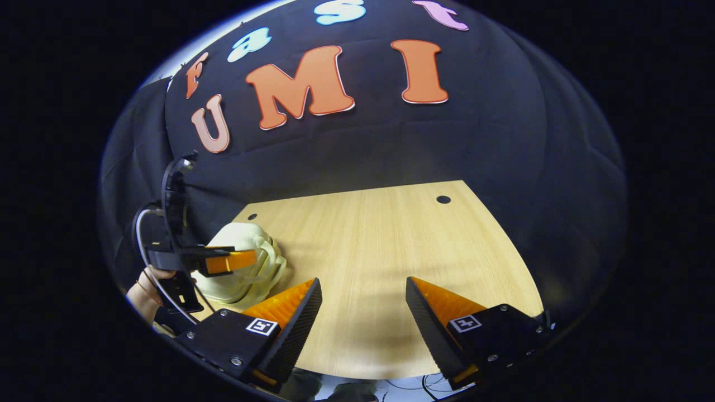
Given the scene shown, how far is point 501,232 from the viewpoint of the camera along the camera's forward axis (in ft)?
1.281

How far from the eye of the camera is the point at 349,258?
454 millimetres

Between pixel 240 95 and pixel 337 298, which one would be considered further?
pixel 240 95

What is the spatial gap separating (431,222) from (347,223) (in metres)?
0.267

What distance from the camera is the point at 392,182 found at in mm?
702

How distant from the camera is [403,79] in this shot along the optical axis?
409 millimetres

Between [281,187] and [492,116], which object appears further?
[281,187]

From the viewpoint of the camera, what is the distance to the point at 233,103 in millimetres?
447

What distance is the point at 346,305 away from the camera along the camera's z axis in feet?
1.088

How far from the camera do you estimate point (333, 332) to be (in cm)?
27.5

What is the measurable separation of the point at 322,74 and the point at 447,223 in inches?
25.86

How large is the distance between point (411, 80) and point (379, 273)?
63.9 cm

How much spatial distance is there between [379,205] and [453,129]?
1.376 feet

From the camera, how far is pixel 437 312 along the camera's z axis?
83mm

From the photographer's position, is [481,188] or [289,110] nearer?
[289,110]

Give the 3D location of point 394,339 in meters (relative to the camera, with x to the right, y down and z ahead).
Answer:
(0.069, 0.287, 0.242)

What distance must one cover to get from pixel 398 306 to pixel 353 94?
66.1cm

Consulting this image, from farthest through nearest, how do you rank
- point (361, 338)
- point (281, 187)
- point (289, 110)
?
point (281, 187) > point (289, 110) > point (361, 338)

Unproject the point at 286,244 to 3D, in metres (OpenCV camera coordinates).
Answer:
(-0.237, 0.144, 0.547)

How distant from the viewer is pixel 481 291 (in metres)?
0.276

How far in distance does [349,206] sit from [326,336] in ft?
1.621

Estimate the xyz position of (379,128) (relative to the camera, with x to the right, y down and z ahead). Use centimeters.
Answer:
(6.9, -29.6, 54.5)

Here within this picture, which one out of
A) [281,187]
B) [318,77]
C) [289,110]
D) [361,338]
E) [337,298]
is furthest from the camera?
[281,187]
